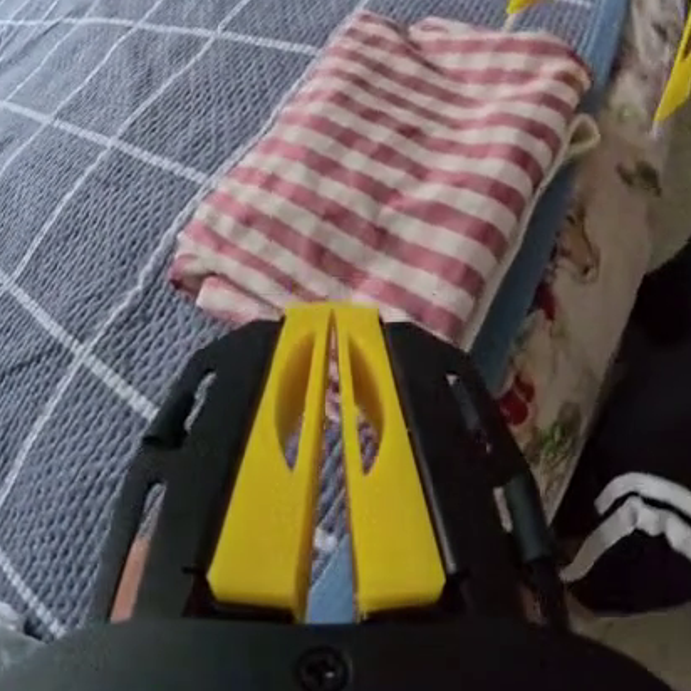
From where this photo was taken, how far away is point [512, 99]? approximately 280 mm
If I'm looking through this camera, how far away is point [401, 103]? approximately 309 mm
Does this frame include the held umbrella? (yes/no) no
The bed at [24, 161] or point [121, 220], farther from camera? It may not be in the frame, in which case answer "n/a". the bed at [24, 161]
